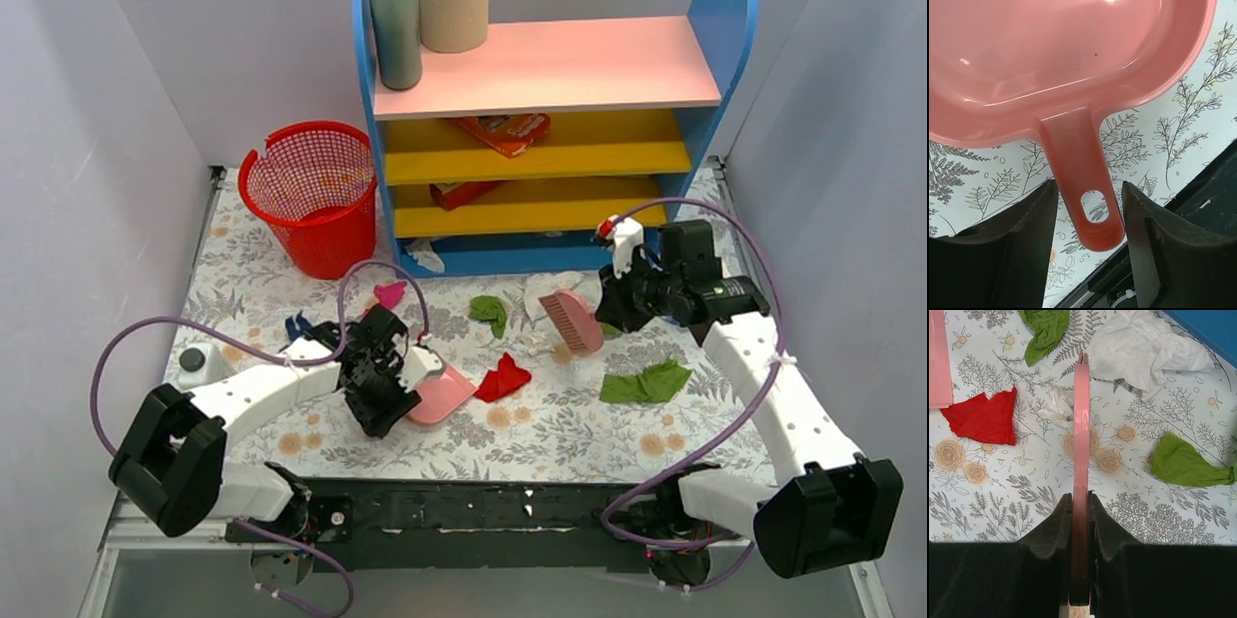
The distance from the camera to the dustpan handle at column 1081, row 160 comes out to 12 cm.
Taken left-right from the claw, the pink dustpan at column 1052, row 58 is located 2 cm left.
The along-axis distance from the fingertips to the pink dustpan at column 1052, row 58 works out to 4 cm.
